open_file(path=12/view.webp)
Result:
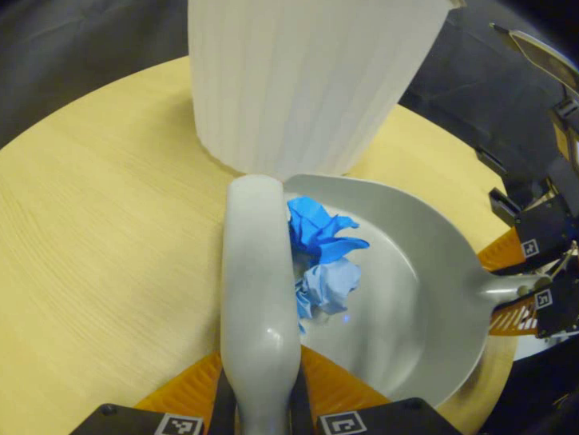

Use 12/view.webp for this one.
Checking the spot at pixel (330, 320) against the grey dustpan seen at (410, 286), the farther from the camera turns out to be the grey dustpan seen at (410, 286).
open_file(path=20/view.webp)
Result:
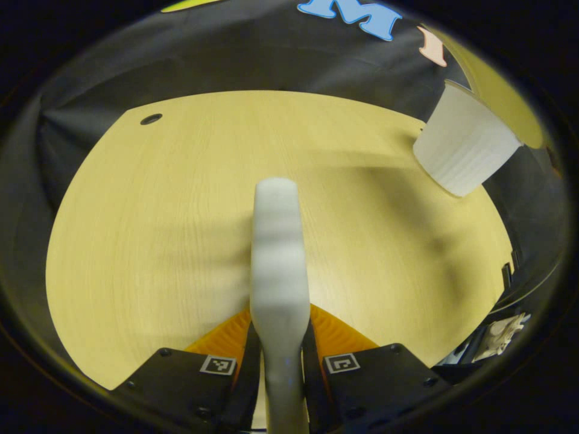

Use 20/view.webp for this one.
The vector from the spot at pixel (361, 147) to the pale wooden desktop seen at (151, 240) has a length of 41.7 centimeters.
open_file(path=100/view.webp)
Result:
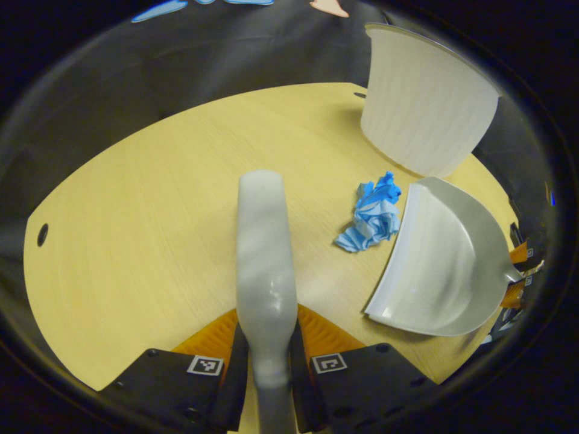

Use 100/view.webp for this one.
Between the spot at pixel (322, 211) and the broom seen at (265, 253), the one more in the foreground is the broom seen at (265, 253).
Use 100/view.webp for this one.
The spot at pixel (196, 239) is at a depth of 16.6 centimeters.
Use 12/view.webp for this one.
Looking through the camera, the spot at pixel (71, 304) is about 13.0 centimeters away.
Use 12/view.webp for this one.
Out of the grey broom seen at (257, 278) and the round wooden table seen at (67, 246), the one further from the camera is the round wooden table.
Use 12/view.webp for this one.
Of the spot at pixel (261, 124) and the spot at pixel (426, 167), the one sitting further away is the spot at pixel (426, 167).
